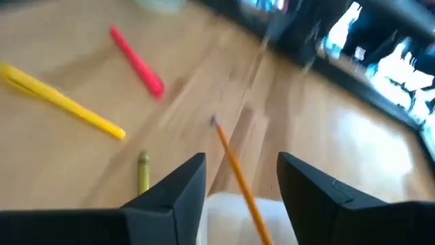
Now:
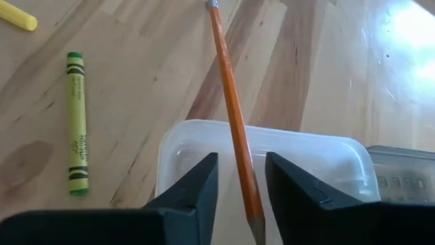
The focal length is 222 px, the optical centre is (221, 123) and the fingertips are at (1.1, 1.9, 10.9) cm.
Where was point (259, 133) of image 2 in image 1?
[261, 203]
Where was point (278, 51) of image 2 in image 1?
[265, 147]
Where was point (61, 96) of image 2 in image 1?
[135, 178]
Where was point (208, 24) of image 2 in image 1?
[216, 136]
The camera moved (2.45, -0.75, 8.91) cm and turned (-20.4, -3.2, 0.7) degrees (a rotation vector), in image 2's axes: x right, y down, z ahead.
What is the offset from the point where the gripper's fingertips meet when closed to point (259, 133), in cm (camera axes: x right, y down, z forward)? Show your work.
Match in image 1: (261, 203)
Lens distortion: small, but the point shifts too little to triangulate reliably
Depth ≈ 15.7 cm
Right of the camera = (x - centre x) × depth / focal length = (259 - 221) × 15.7 / 222 = 2.7 cm
Down from the camera = (y - centre y) × depth / focal length = (133 - 123) × 15.7 / 222 = 0.7 cm
Offset = (right, down, depth) - fingertips = (2.7, 0.7, 15.7) - (1.1, 1.9, 10.9) = (1.6, -1.2, 4.8) cm
Between the fingers? no
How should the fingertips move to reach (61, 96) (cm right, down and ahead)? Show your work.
Match in image 1: (135, 178)
Lens distortion: small
Without the rotation = (135, 178) rotated by (20.4, 3.2, -0.7) degrees = (151, 98)
Disparity in x = 151 - 61 = 90 px
Pixels from centre = 151 - 221 = -70 px
Depth = (focal length × move right - pixels from centre × move ahead) / disparity = (222 × 2.45 - (-70) × 8.91) / 90 = (543.9 - (-623.7)) / 90 = 1167.6 / 90 = 13.0 cm
Right of the camera = (x - centre x) × depth / focal length = (61 - 221) × 13.0 / 222 = -9.4 cm
Down from the camera = (y - centre y) × depth / focal length = (96 - 123) × 13.0 / 222 = -1.6 cm
Offset = (right, down, depth) - fingertips = (-9.4, -1.6, 13.0) - (1.1, 1.9, 10.9) = (-10.5, -3.5, 2.1) cm
Between the fingers? no
